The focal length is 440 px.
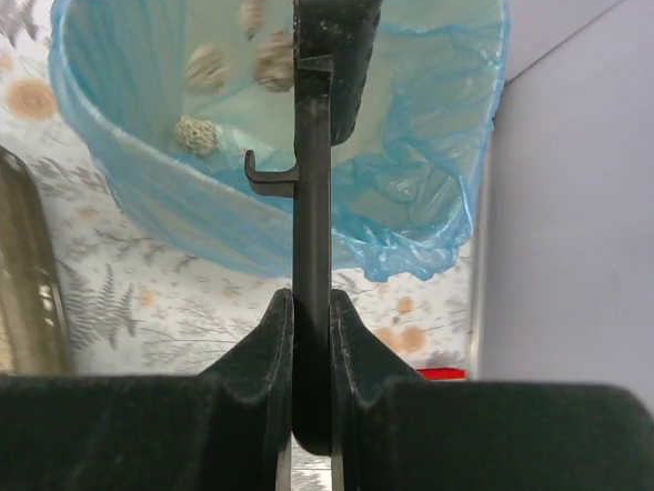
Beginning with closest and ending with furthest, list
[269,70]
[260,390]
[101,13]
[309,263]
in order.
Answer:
[260,390], [309,263], [101,13], [269,70]

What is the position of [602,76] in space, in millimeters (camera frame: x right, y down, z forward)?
(302, -186, 477)

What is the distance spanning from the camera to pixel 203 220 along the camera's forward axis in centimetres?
23.9

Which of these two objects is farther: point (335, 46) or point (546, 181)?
point (546, 181)

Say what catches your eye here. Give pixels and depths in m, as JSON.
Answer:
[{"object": "blue bag", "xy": [419, 182], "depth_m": 0.254}, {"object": "black scoop", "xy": [317, 138], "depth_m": 0.143}]

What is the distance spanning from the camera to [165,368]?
0.41 m

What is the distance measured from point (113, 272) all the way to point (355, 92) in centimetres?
33.4

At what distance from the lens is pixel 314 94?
0.15 m

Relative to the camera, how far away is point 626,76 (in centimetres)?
45.0

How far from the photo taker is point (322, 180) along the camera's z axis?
14.0cm

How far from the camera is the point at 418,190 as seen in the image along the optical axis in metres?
0.25

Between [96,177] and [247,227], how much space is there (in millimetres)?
262

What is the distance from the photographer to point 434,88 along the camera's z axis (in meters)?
0.28

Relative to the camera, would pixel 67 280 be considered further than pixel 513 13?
No

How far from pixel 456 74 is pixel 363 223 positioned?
13.3 centimetres

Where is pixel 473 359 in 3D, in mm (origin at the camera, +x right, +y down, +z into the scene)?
(178, 138, 533)

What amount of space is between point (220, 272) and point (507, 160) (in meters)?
0.41

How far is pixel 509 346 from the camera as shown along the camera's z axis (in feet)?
1.72
